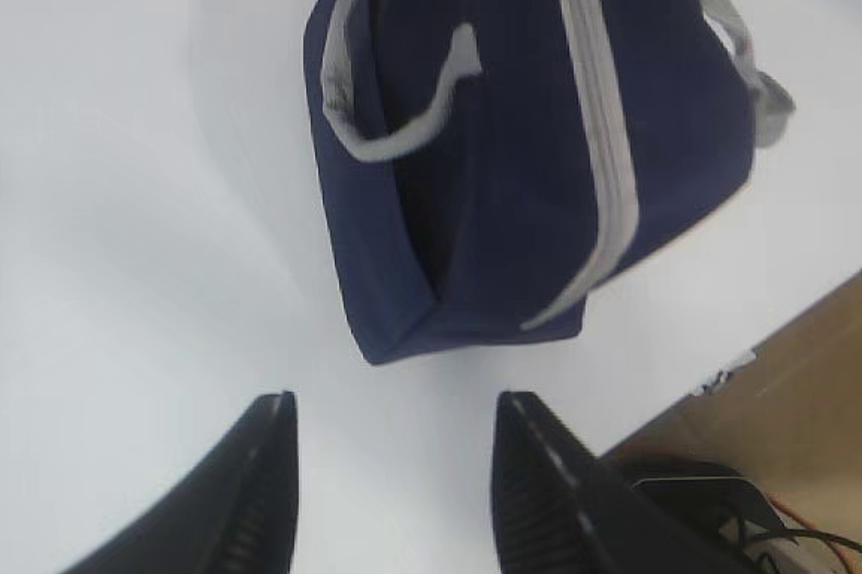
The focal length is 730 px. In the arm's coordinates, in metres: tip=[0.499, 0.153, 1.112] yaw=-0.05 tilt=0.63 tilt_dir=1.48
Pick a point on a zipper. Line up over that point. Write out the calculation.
Zipper: pixel (587, 38)
Where the gripper would land: (373, 447)
Offset right in the picture ≈ 0.070 m
Offset up in the picture ≈ 0.139 m
Picture right, in the arm's axes = (cos(yaw), sin(yaw)) = (cos(-0.05), sin(-0.05)) = (0.999, -0.050)
Picture up, in the arm's axes = (-sin(yaw), cos(yaw)) = (0.050, 0.999)
Move = offset right × picture right + offset up × picture up = 0.070 × (0.999, -0.050) + 0.139 × (0.050, 0.999) = (0.077, 0.135) m
New position = tip + move = (0.499, 0.153) + (0.077, 0.135) = (0.576, 0.288) m
Length of the move = √(0.077² + 0.135²) = 0.155 m
Lined up to begin with (within 0.02 m)? 0.155 ≥ 0.02, so no
